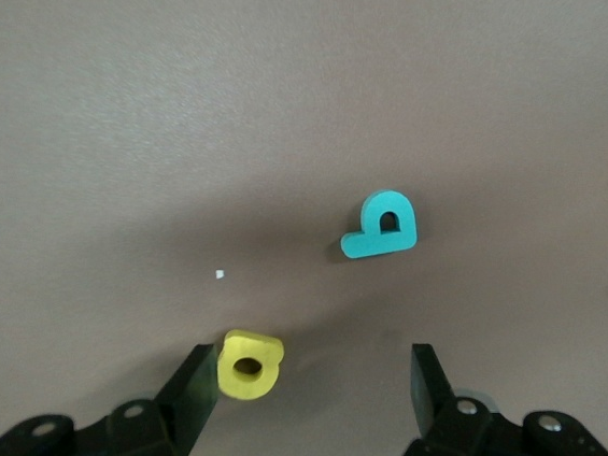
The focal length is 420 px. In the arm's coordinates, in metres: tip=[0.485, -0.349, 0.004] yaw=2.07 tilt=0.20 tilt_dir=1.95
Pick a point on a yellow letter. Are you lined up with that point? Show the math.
Yellow letter: pixel (249, 364)
Going straight down, the gripper lands at: (309, 345)
Error right in the image ≈ -0.026 m
Error up in the image ≈ -0.005 m
Image right, in the arm's axes = (cos(yaw), sin(yaw)) = (cos(2.07), sin(2.07)) = (-0.479, 0.878)
Image up, in the arm's axes = (-sin(yaw), cos(yaw)) = (-0.878, -0.479)
Move = error right × image right + error up × image up = -0.026 × (-0.479, 0.878) + (-0.005) × (-0.878, -0.479) = (0.017, -0.020) m
Target = tip + move = (0.485, -0.349) + (0.017, -0.020) = (0.502, -0.369) m
Distance to move = √(0.017² + (-0.020)²) = 0.026 m
Lined up (within 0.02 m)? 0.026 ≥ 0.02, so no
